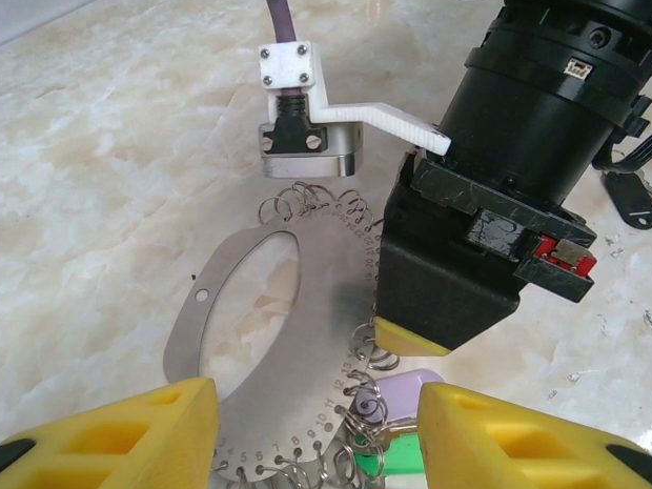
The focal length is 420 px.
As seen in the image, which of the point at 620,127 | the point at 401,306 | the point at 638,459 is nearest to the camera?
the point at 638,459

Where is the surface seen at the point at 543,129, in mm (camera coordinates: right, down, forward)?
(72, -38, 138)

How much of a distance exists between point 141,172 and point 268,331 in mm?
170

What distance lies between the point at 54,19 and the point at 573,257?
22.02 inches

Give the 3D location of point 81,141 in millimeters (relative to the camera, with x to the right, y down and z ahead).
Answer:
(-204, -86, 338)

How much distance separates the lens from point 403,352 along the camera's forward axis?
0.643 ft

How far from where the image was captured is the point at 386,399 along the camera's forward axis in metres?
0.22

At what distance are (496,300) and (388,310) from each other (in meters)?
0.04

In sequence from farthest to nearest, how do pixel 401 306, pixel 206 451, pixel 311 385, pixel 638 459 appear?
pixel 311 385 > pixel 401 306 > pixel 206 451 > pixel 638 459

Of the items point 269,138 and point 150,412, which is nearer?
point 150,412

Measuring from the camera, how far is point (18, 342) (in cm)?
24.5

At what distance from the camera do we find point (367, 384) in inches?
8.62

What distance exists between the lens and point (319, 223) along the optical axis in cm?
27.5

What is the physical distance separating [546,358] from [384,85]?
24.9cm

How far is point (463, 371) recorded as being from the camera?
0.23 m

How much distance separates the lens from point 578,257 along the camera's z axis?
133 millimetres

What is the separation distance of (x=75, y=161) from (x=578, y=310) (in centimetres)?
37.4

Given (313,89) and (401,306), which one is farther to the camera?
(401,306)

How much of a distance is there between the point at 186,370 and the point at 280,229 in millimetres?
107

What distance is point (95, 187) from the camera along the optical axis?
31.0cm

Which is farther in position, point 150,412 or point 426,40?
point 426,40

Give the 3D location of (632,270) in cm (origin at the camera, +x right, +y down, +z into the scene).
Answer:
(18.7, 1.6, 25.4)

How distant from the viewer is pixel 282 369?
0.22m
